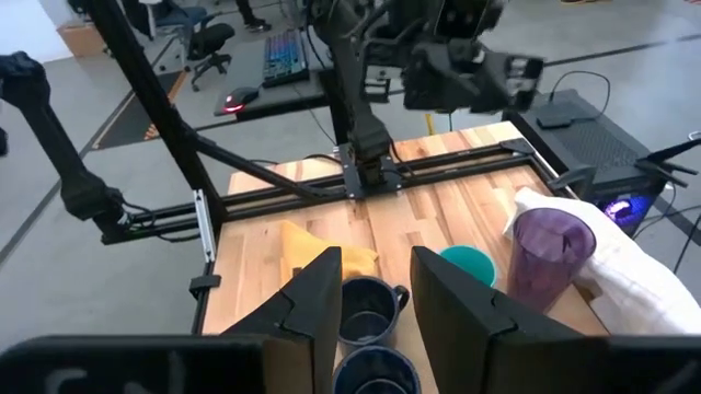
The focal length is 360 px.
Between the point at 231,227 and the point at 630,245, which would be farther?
the point at 231,227

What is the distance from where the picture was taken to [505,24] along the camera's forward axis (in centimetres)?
369.6

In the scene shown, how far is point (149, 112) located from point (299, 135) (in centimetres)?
205.7

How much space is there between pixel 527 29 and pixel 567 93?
109.47 inches

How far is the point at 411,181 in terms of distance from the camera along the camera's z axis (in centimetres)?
81.8

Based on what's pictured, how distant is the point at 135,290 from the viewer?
1.815 metres

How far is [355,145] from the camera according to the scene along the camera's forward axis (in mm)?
740

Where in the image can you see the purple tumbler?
(553, 261)

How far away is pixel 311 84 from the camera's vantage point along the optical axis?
44.98 inches

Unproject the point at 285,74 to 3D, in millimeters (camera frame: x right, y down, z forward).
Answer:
(-204, -408, 1152)

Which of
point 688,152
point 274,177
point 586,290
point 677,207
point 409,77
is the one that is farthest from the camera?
point 688,152

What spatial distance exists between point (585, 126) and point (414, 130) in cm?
138.2

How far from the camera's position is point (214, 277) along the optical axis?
0.703 m

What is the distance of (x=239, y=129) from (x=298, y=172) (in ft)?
6.944

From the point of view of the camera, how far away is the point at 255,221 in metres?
0.812

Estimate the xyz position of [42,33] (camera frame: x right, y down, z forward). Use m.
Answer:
(-3.929, -2.139, 4.496)

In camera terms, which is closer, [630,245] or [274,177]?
[630,245]

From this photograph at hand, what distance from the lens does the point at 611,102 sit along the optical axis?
2.488 m
